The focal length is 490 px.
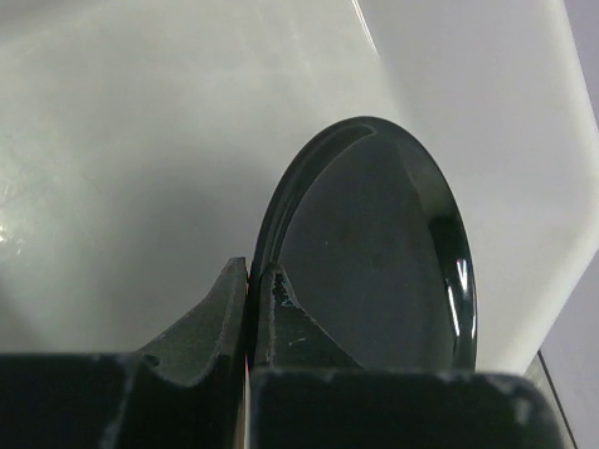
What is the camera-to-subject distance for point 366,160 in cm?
19.0

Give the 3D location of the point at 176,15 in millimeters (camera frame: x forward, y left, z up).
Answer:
(273, 70, 118)

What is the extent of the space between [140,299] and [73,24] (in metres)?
0.146

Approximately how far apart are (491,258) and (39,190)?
11.19 inches

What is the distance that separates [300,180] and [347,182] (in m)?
0.035

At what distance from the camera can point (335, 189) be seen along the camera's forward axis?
17.8 cm

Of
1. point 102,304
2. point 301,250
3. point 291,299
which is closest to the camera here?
point 291,299

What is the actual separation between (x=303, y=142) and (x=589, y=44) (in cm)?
20.9

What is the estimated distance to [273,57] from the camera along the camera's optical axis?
1.037ft

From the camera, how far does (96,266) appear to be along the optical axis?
248 mm

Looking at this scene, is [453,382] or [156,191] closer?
[453,382]

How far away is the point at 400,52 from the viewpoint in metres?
0.366

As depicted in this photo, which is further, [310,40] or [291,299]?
[310,40]

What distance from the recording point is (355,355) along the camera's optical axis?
0.187 m

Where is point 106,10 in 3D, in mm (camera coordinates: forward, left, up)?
(248, 100, 111)

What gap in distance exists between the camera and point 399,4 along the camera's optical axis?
34.4 centimetres

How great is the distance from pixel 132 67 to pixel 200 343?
0.216 metres

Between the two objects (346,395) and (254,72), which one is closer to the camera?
(346,395)

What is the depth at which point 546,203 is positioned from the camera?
35.6cm

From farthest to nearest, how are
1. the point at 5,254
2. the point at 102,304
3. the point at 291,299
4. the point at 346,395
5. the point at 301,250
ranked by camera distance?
the point at 102,304, the point at 5,254, the point at 301,250, the point at 291,299, the point at 346,395

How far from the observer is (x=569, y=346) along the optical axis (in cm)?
53.9

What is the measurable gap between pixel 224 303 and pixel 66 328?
0.172 meters

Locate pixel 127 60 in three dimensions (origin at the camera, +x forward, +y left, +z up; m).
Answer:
(0.256, 0.092, 0.087)
